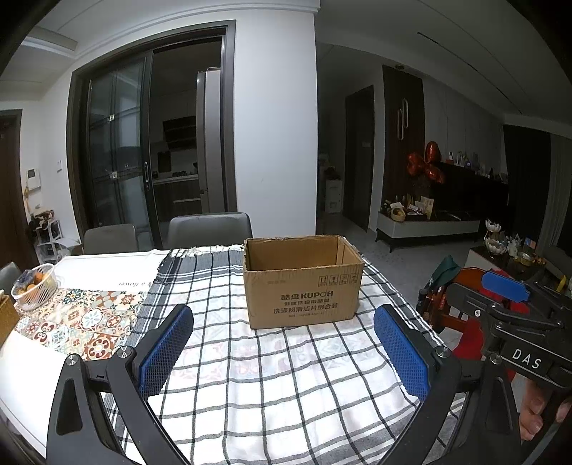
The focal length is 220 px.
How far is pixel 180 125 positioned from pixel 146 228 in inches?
92.71

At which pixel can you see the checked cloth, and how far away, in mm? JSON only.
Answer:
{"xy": [286, 386], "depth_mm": 317}

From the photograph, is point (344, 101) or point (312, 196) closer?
point (312, 196)

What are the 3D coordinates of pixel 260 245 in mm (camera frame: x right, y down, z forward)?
(-53, 4, 519)

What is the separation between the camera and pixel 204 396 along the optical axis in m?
0.287

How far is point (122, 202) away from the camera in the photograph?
4.884 feet

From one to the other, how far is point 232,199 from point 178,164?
2.659 metres

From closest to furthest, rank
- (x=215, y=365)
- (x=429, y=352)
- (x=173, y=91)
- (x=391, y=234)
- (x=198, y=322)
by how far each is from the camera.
(x=429, y=352) < (x=215, y=365) < (x=198, y=322) < (x=391, y=234) < (x=173, y=91)

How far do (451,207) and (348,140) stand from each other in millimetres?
1945

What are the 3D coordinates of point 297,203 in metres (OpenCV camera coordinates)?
(0.106, -0.296, 1.624)

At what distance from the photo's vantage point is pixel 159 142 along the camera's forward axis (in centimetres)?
313.1

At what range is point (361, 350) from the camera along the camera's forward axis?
38.1 cm

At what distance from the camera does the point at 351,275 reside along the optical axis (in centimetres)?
41.0

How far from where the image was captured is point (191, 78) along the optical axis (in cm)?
250.5

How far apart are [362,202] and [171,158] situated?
131.08 inches

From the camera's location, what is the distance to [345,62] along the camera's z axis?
2342 millimetres

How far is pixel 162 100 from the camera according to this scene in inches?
107.21

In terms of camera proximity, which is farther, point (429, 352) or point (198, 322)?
point (198, 322)
